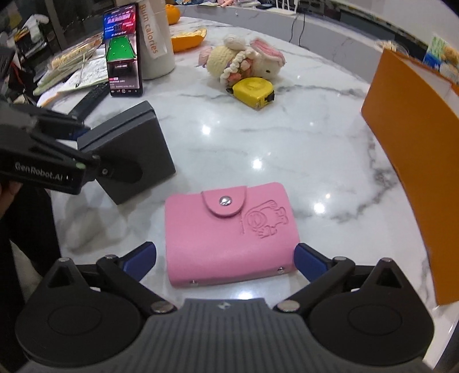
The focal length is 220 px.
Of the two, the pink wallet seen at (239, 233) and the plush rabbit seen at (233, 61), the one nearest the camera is the pink wallet.
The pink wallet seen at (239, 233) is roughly four inches across.
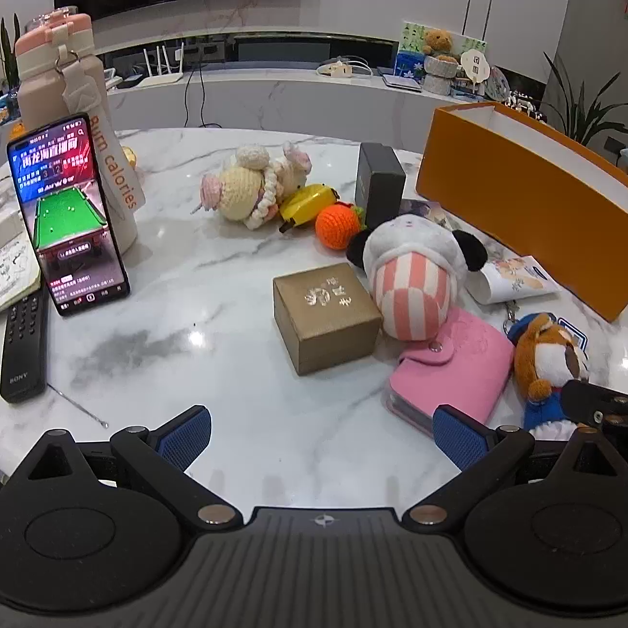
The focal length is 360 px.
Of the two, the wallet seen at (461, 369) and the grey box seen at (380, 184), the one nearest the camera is the wallet.
